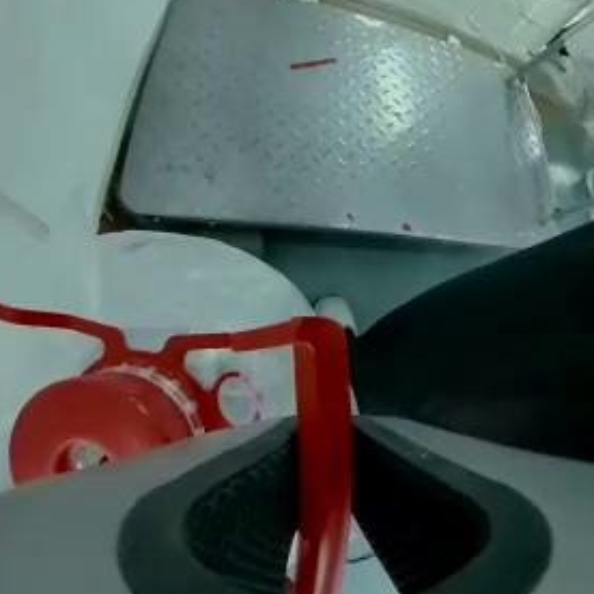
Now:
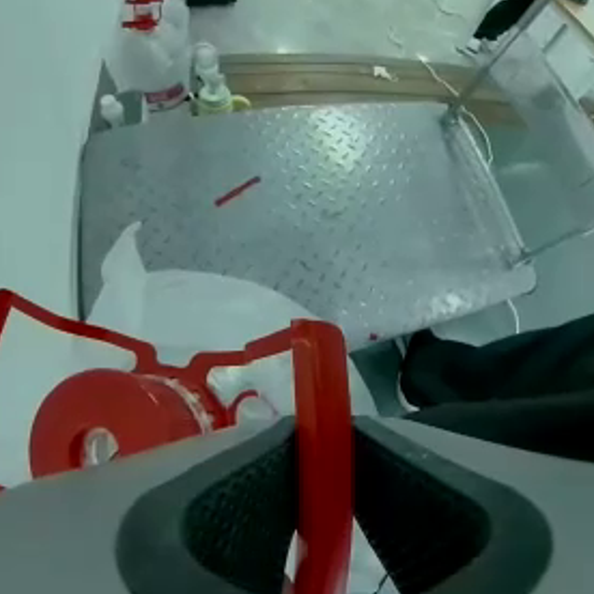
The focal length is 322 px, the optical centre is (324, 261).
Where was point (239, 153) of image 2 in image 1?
[321, 36]
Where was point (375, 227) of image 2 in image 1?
[428, 135]
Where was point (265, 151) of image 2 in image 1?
[345, 42]
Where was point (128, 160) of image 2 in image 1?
[216, 9]
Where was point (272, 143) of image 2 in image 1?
[352, 38]
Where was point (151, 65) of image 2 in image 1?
out of view
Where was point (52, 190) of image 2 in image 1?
[145, 2]
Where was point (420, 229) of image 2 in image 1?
[468, 153]
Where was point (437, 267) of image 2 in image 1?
[476, 191]
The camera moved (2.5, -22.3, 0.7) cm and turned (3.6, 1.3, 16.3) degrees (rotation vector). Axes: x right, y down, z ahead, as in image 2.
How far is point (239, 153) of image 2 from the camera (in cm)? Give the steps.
Same point in image 1: (321, 36)
Lens distortion: too large to triangulate
Estimated depth ≈ 70.4 cm
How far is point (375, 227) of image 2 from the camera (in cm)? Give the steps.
Same point in image 1: (428, 135)
Lens distortion: too large to triangulate
Estimated depth ≈ 71.1 cm
